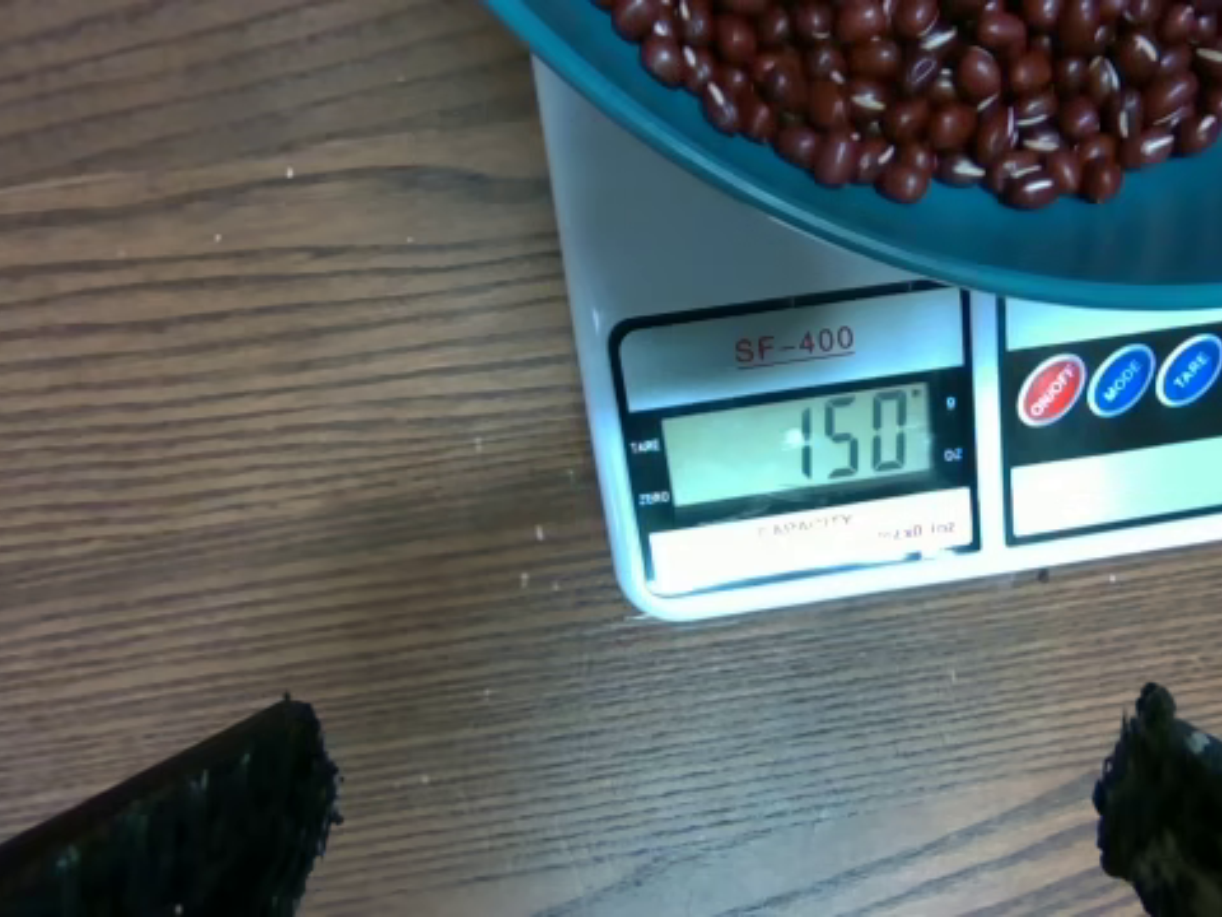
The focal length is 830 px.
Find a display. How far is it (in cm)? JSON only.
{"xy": [843, 436], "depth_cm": 16.2}
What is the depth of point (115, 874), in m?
0.065
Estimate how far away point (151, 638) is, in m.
0.175
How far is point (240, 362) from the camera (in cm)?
16.8
